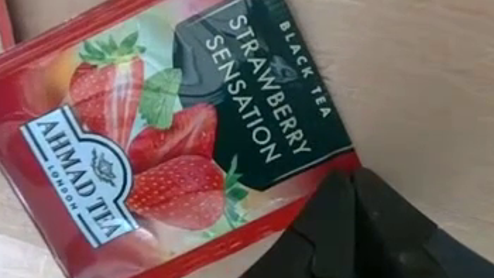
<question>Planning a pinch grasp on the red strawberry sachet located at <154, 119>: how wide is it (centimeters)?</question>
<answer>7.3 centimeters</answer>
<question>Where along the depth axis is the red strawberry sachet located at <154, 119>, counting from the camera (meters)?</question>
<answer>0.099 meters</answer>
